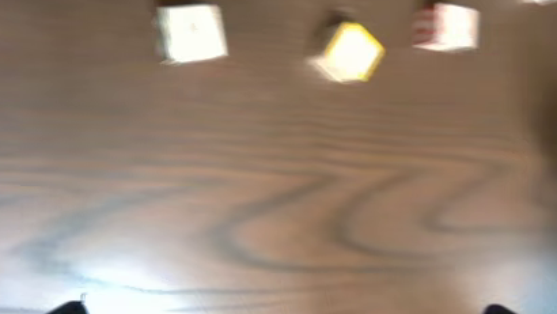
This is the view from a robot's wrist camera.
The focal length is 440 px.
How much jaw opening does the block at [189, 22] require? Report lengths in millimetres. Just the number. 37
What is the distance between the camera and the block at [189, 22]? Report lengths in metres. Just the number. 0.258
